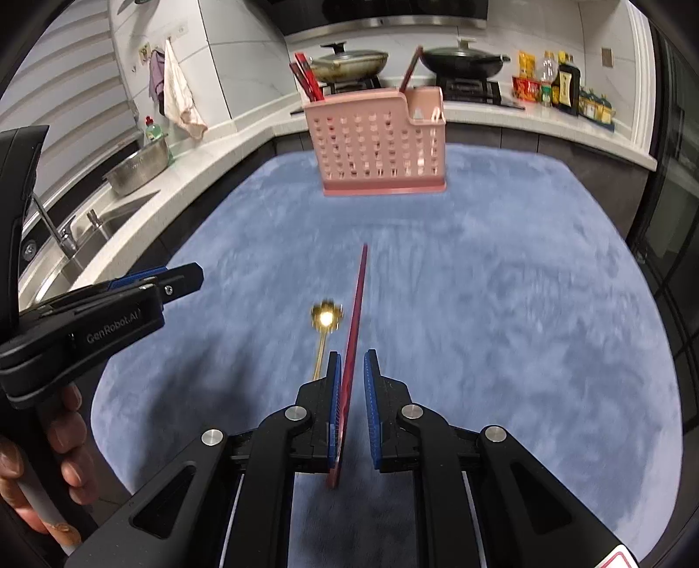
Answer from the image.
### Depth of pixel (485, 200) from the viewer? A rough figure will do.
0.33 m

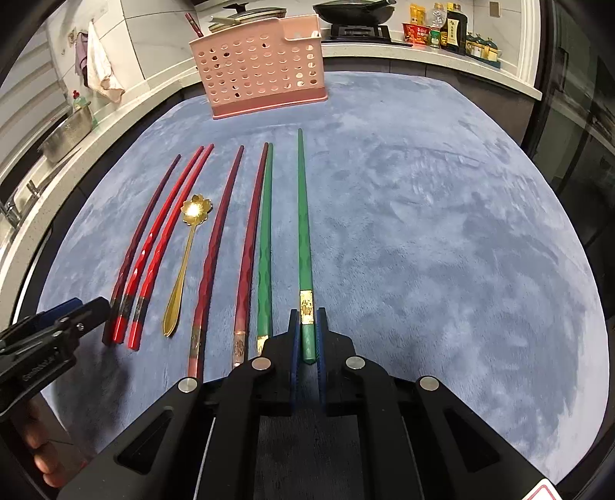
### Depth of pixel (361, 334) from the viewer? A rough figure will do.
0.12 m

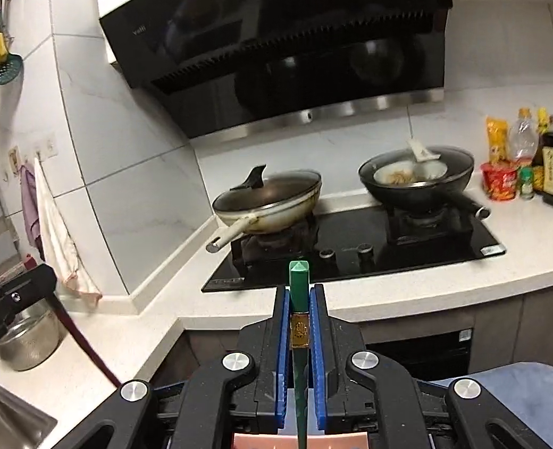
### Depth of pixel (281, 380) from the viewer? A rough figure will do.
0.08 m

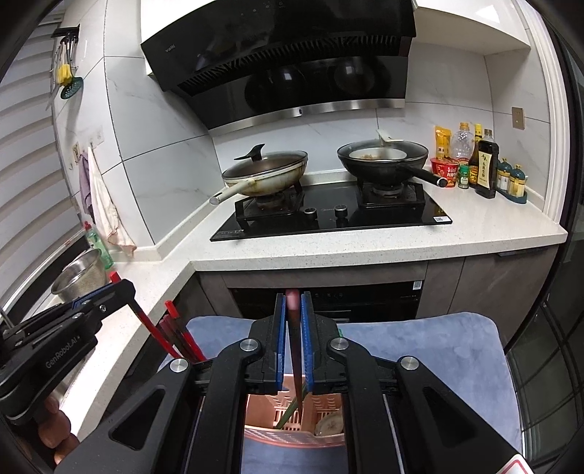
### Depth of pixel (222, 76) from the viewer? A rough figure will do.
0.64 m

